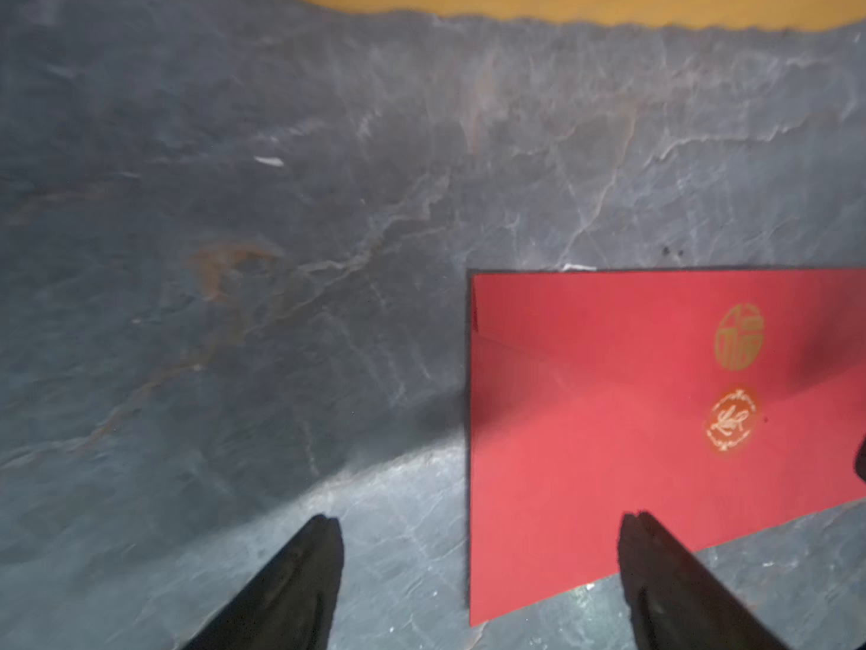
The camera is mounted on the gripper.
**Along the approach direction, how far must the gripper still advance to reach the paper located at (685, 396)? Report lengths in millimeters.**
about 60 millimeters

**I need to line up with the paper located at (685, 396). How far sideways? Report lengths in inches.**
right by 3.1 inches

